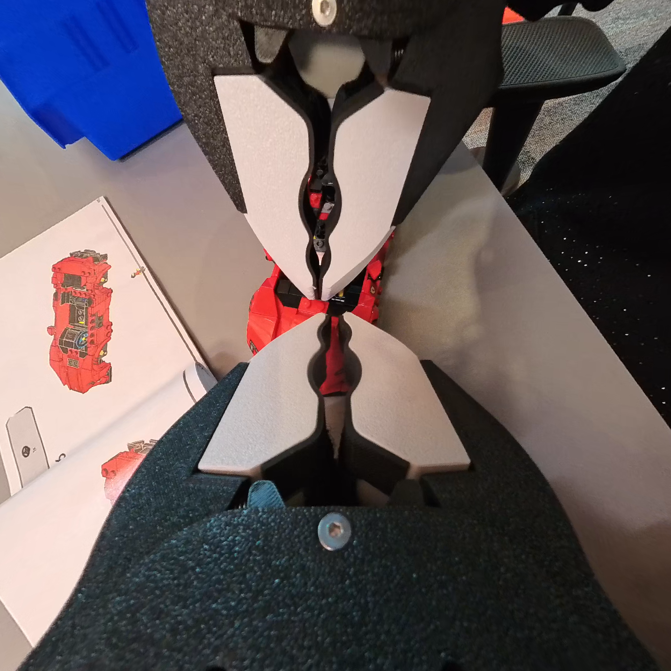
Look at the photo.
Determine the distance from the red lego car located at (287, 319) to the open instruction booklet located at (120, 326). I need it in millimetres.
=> 123 millimetres.
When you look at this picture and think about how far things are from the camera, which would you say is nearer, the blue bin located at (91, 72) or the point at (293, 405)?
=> The point at (293, 405).
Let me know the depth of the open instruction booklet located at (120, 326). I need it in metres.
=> 0.188 metres.
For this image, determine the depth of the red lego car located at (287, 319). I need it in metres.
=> 0.153 metres.
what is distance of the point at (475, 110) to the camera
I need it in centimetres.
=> 8.3 centimetres.
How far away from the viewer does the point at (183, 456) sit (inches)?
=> 2.6 inches.
